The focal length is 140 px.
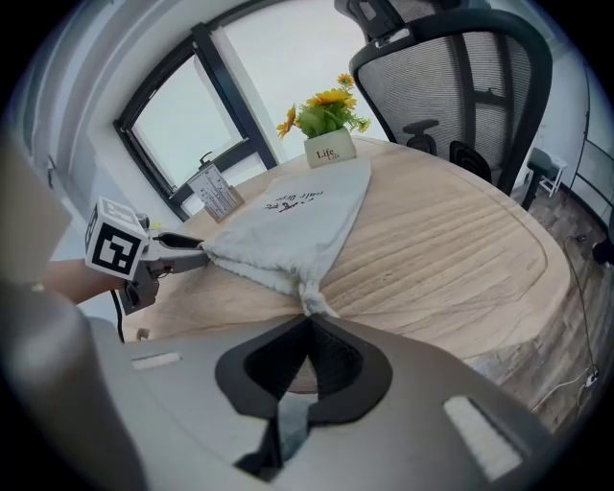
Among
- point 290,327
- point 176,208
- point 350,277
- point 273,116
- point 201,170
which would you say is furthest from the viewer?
point 176,208

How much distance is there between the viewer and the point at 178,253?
0.573 ft

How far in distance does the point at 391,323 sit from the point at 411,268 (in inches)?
1.88

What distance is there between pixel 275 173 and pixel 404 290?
547 mm

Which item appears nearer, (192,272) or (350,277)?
(350,277)

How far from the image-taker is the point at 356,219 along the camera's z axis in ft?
0.538

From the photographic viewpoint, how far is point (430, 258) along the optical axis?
100mm

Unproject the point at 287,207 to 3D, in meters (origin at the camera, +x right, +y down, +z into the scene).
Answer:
(-0.034, -0.054, 0.216)

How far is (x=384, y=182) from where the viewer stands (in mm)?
197

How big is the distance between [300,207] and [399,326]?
17.7 cm

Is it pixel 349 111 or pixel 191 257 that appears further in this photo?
pixel 349 111

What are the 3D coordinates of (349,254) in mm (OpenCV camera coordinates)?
(39, 11, 136)

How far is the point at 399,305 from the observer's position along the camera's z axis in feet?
0.292

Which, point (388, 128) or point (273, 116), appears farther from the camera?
point (273, 116)

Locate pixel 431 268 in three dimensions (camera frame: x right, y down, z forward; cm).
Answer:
(9.8, 2.0, 9.5)

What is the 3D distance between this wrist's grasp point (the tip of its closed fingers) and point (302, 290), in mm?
24

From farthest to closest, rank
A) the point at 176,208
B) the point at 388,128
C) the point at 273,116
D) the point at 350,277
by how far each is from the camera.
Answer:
1. the point at 176,208
2. the point at 273,116
3. the point at 388,128
4. the point at 350,277

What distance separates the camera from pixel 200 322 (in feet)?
0.484

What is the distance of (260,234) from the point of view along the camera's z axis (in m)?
0.184

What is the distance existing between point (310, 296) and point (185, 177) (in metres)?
1.349

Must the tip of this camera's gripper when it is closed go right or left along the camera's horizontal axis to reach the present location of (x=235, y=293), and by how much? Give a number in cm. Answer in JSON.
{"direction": "left", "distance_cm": 8.3}

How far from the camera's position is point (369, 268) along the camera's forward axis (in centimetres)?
11.9

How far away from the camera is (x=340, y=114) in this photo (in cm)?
24.2

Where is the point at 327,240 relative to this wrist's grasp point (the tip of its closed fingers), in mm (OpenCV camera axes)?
(25, -56, 40)

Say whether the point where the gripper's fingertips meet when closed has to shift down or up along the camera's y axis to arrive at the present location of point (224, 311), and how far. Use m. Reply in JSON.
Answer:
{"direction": "down", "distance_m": 0.028}

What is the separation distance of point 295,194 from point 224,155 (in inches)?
35.54

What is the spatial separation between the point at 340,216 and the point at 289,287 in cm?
9.5
